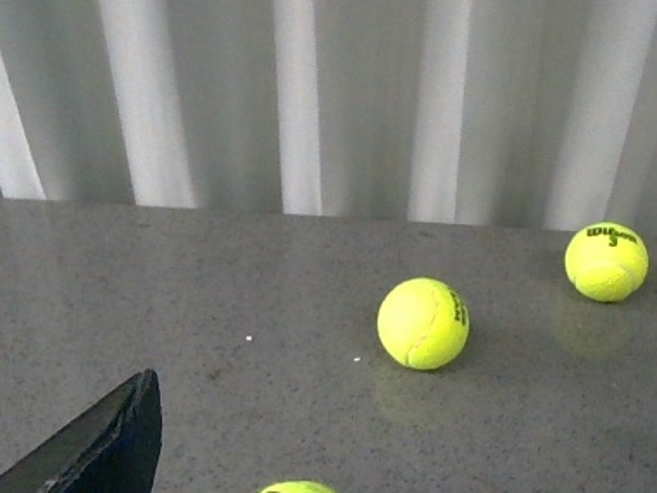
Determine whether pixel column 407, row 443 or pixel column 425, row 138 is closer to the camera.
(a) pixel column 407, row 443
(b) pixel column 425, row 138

(a)

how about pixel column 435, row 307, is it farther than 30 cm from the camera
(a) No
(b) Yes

(b)

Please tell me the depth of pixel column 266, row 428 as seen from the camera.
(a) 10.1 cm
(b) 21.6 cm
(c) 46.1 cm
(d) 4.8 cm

(c)

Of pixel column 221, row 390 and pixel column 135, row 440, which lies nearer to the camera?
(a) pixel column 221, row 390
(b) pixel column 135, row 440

(b)

